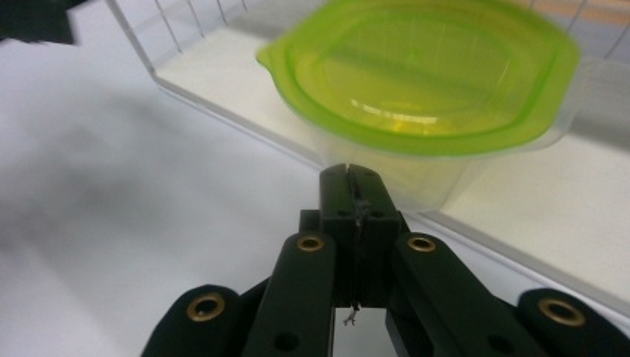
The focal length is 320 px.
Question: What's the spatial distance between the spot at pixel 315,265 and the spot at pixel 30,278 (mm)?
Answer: A straight line from the spot at pixel 315,265 to the spot at pixel 30,278 would be 176 millimetres long.

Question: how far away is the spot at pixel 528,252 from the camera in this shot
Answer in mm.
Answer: Along the camera's viewing axis, the spot at pixel 528,252 is 132 millimetres out.

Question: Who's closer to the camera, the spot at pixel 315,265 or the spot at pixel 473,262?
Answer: Out of the spot at pixel 315,265 and the spot at pixel 473,262, closest to the camera is the spot at pixel 315,265.

